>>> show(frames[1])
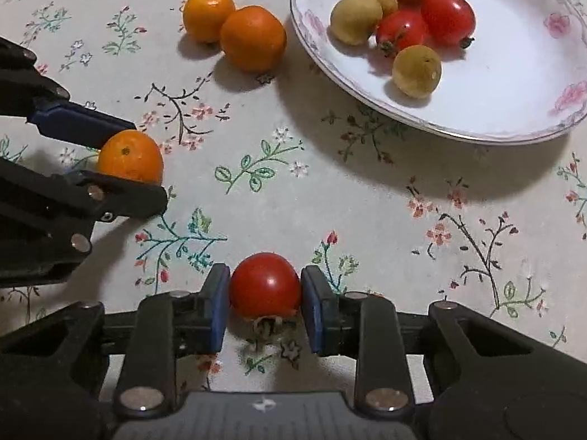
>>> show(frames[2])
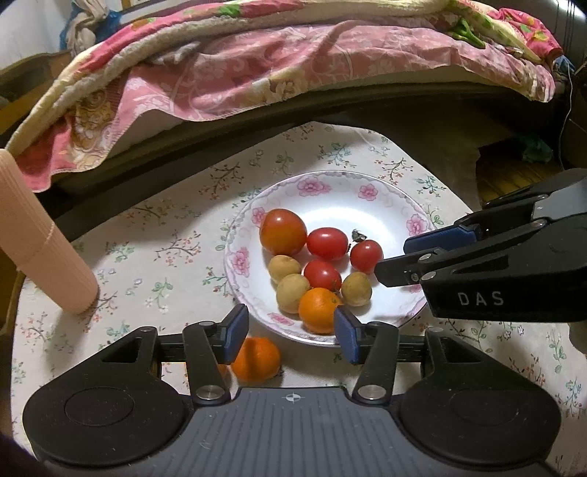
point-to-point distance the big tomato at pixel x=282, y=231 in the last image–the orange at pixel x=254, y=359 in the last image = 0.104 meters
